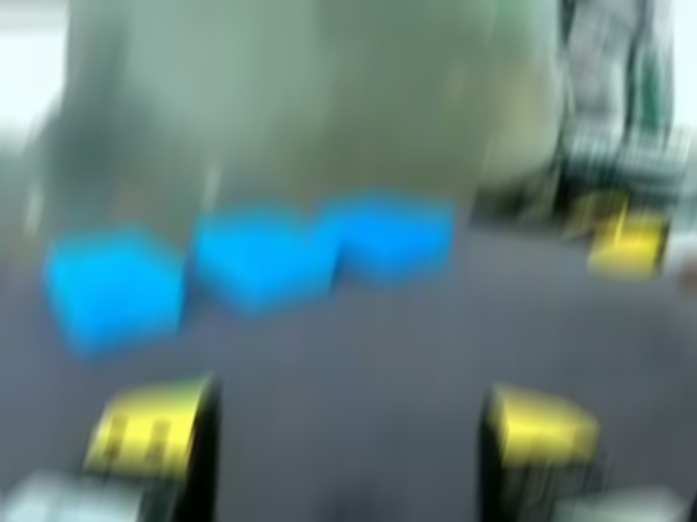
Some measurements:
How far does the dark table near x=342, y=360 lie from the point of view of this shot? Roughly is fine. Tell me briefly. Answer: Somewhere near 0.35 m.
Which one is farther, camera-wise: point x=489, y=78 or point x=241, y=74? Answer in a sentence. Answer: Point x=489, y=78, it's more distant.
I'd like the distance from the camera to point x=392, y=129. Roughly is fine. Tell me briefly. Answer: 0.91 m or so.
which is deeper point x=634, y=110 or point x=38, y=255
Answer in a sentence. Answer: It would be point x=634, y=110.
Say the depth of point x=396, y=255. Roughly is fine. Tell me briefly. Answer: Roughly 0.55 m from the viewpoint.
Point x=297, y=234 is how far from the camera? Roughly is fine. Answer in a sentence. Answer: It's roughly 0.56 m from the lens.
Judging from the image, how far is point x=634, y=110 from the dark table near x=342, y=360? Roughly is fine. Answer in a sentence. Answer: I get 1.52 m.
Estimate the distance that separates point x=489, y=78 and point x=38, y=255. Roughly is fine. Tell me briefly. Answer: roughly 1.09 m
